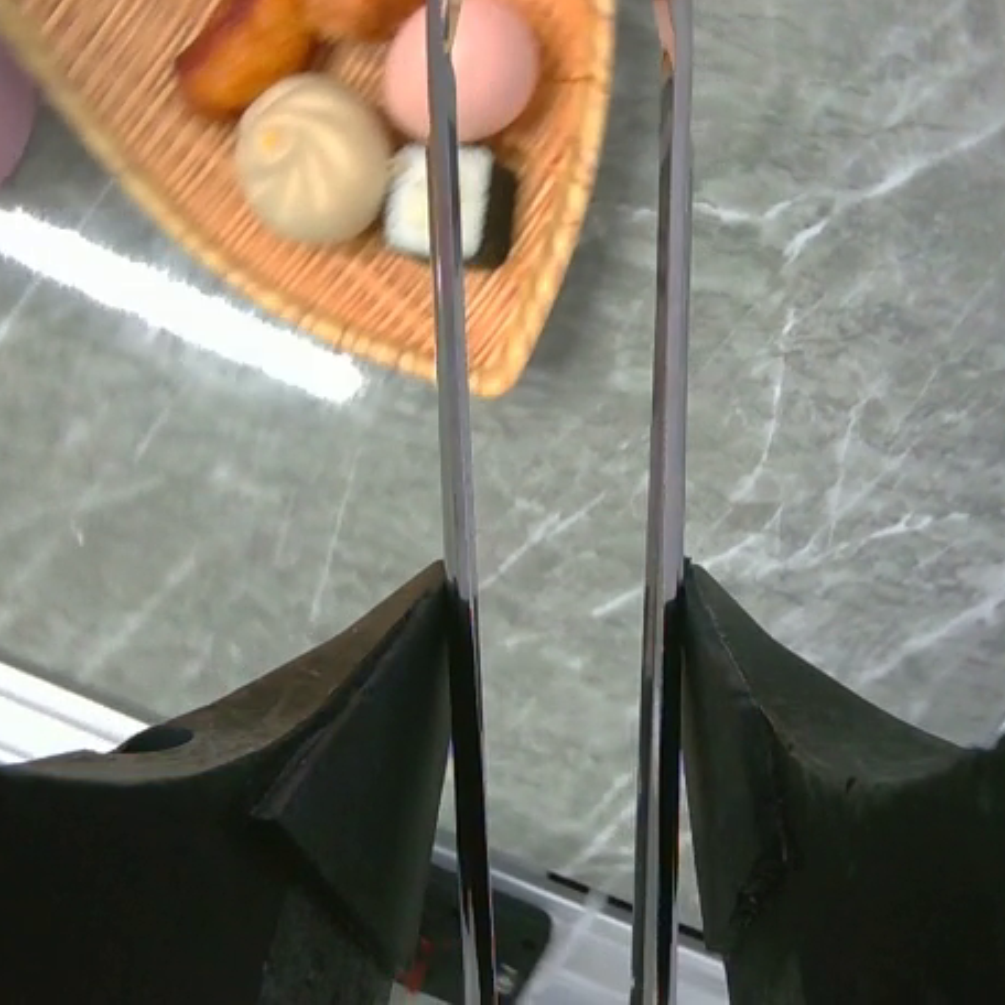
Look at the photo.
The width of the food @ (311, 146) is 5.2cm.
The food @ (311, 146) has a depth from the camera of 30.0cm.
